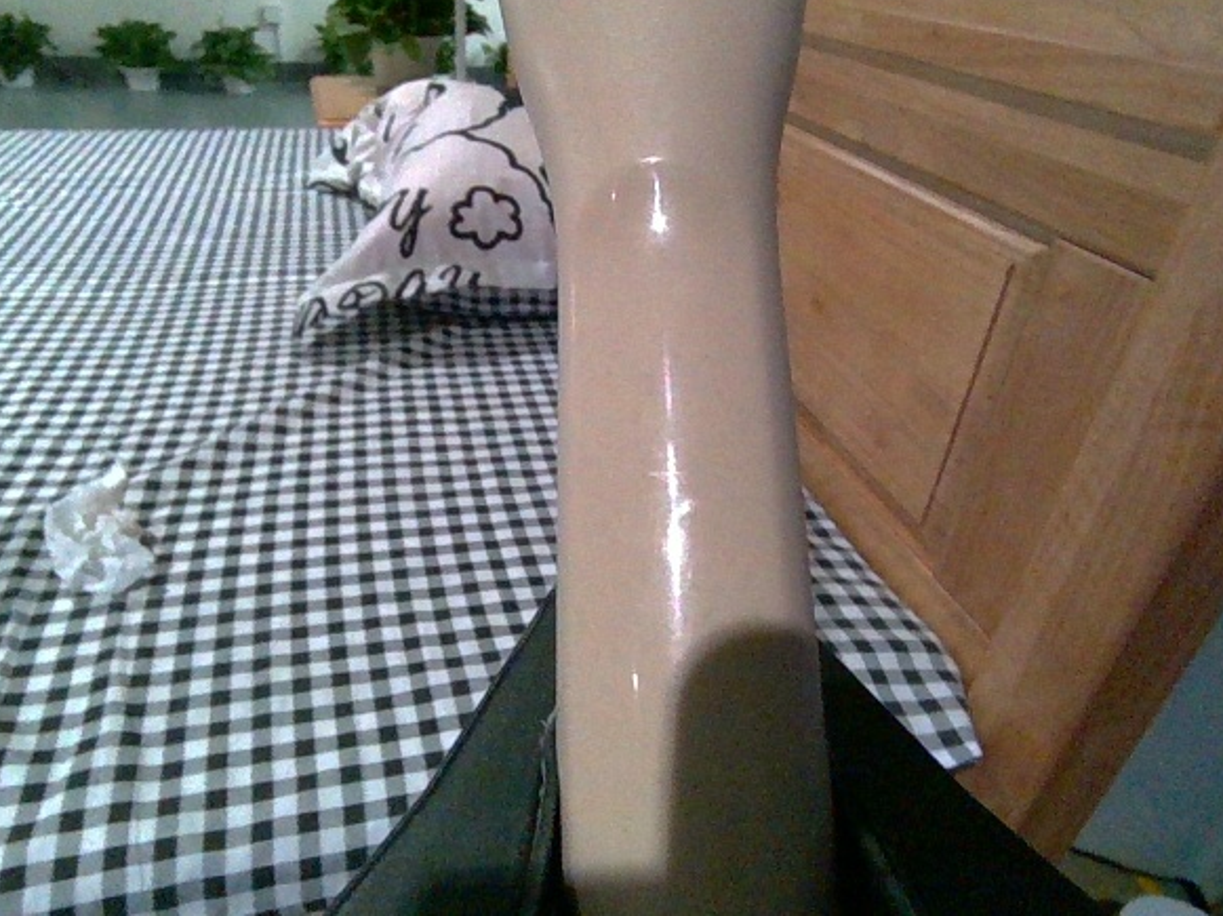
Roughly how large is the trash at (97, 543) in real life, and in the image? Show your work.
Real span ≈ 7.1 cm
Endpoints: (78, 488), (114, 592)
Span in the image = √((114 − 78)² + (592 − 488)²) = 110 px
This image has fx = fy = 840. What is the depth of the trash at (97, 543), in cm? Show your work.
Distance from the camera = focal length × real span / span in the image = 840 × 7.1 / 110 = 54.2 cm
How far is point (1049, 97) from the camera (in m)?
0.421
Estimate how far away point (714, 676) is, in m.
0.067
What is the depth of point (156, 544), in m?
0.544
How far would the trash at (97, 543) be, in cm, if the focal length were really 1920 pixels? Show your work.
Distance from the camera = focal length × real span / span in the image = 1920 × 7.1 / 110 = 123.9 cm
